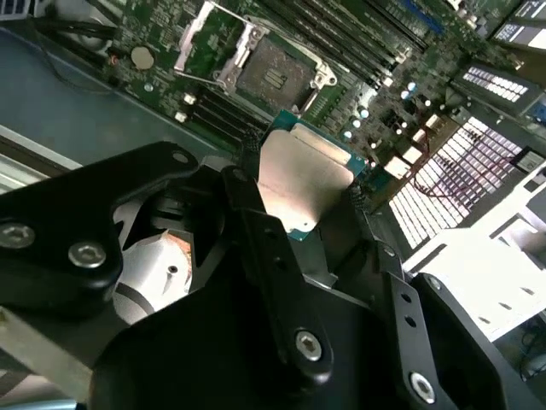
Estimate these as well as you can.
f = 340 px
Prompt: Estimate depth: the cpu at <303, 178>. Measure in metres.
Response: Roughly 0.15 metres from the viewpoint.

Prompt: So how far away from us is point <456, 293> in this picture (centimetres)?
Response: It's about 51 centimetres away.

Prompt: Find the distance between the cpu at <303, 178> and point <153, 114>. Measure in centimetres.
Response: I'd say 25 centimetres.

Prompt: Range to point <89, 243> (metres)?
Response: Approximately 0.07 metres.

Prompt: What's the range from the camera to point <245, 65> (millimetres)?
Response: The camera is 314 millimetres from point <245, 65>.

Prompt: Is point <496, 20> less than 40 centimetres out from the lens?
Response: Yes.

